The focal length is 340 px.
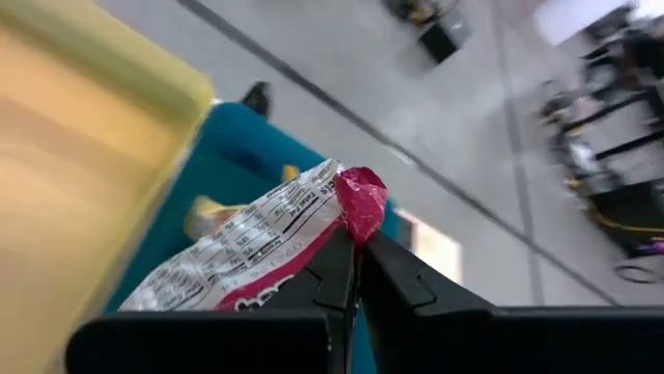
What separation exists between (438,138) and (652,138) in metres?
2.867

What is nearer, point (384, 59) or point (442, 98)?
point (384, 59)

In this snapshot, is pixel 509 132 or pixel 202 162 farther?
pixel 509 132

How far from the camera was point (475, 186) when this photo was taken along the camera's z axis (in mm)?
2385

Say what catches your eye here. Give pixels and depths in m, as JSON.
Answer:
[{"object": "red-and-white snack packet", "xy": [249, 260], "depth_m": 0.108}]

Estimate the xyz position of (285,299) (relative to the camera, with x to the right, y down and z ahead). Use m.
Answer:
(-0.008, 0.021, 0.062)

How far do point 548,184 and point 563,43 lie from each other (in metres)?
3.252

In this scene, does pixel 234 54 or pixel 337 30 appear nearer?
pixel 234 54

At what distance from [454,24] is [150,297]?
3.156 meters

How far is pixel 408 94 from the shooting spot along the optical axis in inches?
91.03

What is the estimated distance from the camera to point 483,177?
8.242ft

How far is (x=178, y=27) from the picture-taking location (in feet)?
4.624

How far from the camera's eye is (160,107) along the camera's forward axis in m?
0.270

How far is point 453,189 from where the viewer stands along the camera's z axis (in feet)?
7.220

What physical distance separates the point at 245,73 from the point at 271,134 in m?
1.387

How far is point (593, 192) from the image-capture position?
11.481 ft

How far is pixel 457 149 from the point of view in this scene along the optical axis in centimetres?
242.2

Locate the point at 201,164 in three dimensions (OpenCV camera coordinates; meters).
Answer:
(-0.110, -0.017, 0.289)
